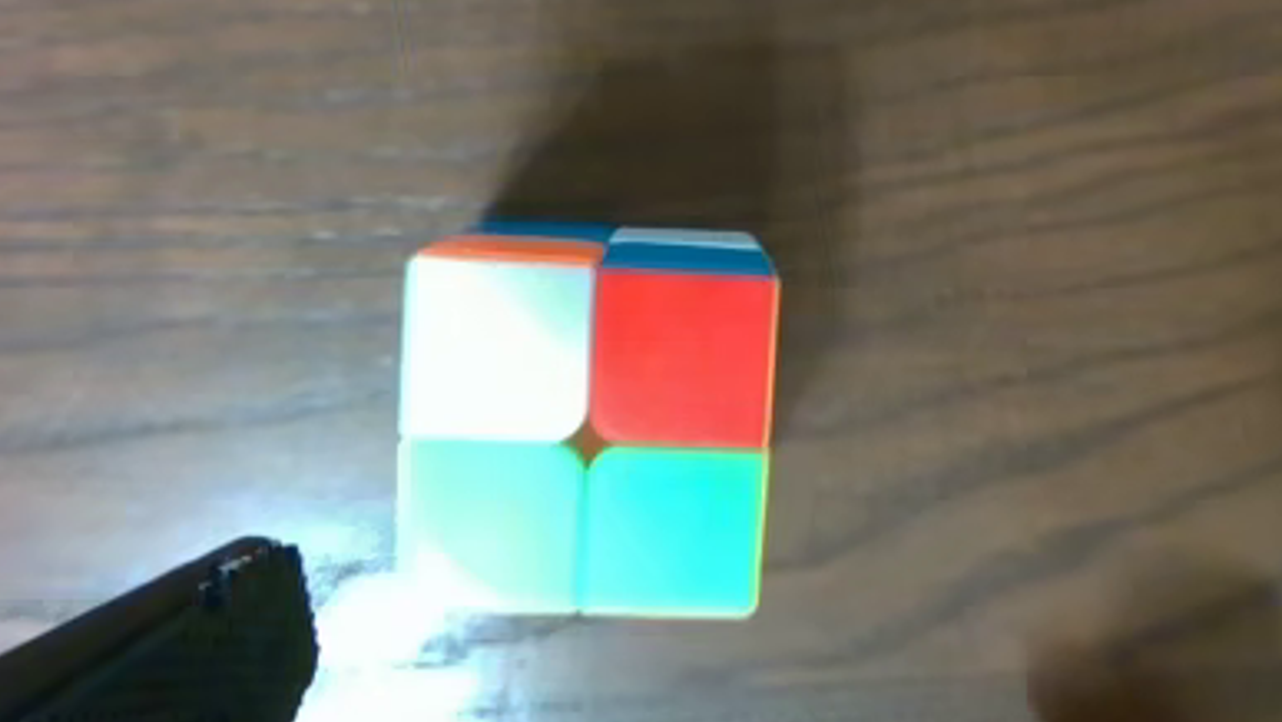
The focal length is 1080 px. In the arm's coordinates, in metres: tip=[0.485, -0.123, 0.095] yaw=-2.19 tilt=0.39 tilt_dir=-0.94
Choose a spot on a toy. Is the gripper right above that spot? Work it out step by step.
Toy: at (591, 332)
Going straight down, the gripper lands at: (754, 470)
Gap right in the image: about -0.022 m
Gap up in the image: about 0.019 m
Image right, in the arm's axes = (cos(yaw), sin(yaw)) = (cos(-2.19), sin(-2.19)) = (-0.580, -0.814)
Image up, in the arm's axes = (-sin(yaw), cos(yaw)) = (0.814, -0.580)
Move = gap right * image right + gap up * image up = -0.022 * (-0.580, -0.814) + 0.019 * (0.814, -0.580) = (0.028, 0.007) m
New position = tip + move = (0.485, -0.123) + (0.028, 0.007) = (0.513, -0.116) m
Length of the move = sqrt(0.028^2 + 0.007^2) = 0.029 m
Lined up (within 0.02 m)? 0.029 >= 0.02, so no
